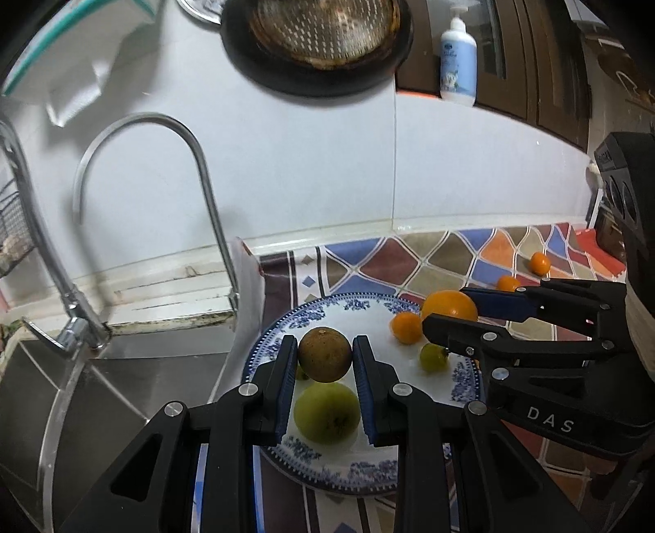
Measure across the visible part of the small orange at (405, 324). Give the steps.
Real size ~ 3.4 cm
Edge pixels: (404, 311), (407, 345)
Apparent size = sqrt((407 - 404)**2 + (345 - 311)**2) = 34 px
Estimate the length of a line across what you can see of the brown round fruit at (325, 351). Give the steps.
Real size ~ 2.9 cm
Edge pixels: (325, 326), (325, 383)
Apparent size = 383 - 326 = 57 px
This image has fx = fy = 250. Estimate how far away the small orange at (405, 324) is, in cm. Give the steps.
Depth = focal length * real size / apparent size = 250 * 3.4 / 34 = 25.0 cm
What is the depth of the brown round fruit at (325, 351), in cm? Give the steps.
Depth = focal length * real size / apparent size = 250 * 2.9 / 57 = 12.7 cm
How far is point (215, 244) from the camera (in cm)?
33.4
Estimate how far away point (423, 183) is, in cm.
33.5
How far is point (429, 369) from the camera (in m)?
0.209
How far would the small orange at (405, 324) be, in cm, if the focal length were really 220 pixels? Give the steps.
Depth = focal length * real size / apparent size = 220 * 3.4 / 34 = 22.0 cm
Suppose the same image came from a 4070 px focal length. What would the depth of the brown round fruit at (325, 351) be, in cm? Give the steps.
Depth = focal length * real size / apparent size = 4070 * 2.9 / 57 = 207.1 cm
